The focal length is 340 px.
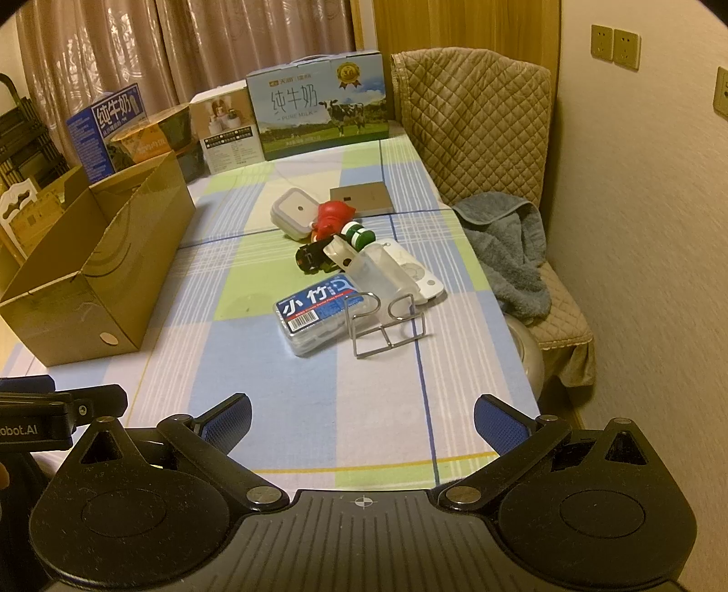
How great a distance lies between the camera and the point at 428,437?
0.254 metres

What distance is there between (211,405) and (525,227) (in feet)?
2.749

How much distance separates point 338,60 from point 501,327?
1.909 ft

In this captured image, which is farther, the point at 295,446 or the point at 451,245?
the point at 451,245

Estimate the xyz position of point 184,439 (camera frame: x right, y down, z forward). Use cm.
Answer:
(-4.6, 3.2, 7.5)

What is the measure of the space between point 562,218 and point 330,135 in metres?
0.701

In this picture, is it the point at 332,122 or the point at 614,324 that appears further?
the point at 614,324

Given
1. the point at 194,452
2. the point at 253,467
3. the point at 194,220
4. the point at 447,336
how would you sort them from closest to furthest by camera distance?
the point at 194,452, the point at 253,467, the point at 447,336, the point at 194,220

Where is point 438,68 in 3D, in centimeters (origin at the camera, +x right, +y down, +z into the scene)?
(17.5, -57.9, 63.1)

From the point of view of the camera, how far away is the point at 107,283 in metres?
0.296

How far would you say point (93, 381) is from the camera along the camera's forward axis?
31.9cm

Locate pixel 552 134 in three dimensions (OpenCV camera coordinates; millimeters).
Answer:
(558, -537, 793)

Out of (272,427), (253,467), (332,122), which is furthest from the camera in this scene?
(332,122)

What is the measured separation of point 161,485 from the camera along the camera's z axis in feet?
0.174

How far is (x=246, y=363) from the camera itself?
32.2cm

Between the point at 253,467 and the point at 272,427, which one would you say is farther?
the point at 272,427

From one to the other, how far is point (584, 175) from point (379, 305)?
766 millimetres

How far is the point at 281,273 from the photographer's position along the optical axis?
0.412 meters

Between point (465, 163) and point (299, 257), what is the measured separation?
61.4cm

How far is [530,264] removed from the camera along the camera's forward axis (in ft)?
2.463

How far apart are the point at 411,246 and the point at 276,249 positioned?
0.592 feet

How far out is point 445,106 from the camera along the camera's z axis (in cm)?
69.0

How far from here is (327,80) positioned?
559 mm
